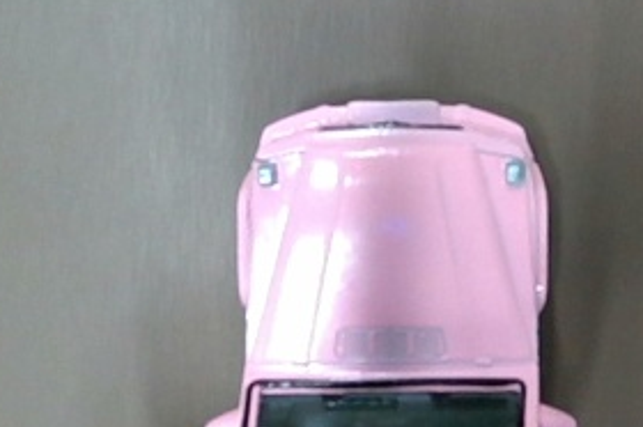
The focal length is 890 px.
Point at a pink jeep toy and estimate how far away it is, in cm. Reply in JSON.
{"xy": [389, 212], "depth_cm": 13.1}
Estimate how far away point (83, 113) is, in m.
0.161
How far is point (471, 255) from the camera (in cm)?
13.1
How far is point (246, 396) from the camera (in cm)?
12.9
